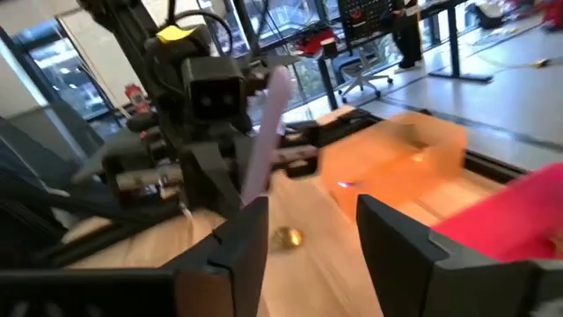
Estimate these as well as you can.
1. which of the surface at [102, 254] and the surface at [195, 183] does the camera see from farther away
The surface at [102, 254]
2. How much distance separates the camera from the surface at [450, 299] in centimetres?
About 5.4 centimeters
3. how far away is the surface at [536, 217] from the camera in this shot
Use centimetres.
About 27.8 centimeters
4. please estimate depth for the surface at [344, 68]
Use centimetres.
About 333.8 centimeters
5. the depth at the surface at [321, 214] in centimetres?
About 42.3 centimeters
